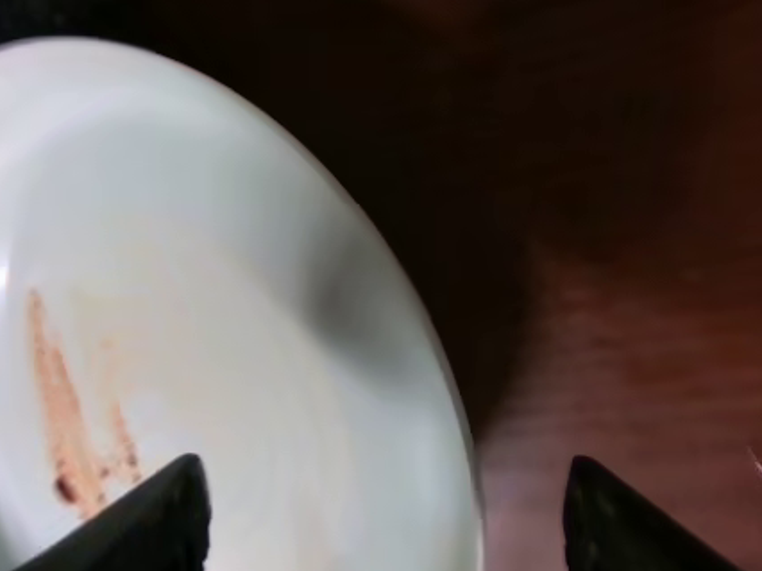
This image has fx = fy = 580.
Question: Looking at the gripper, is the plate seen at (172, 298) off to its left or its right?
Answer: left

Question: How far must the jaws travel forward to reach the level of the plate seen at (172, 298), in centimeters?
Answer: 6.5

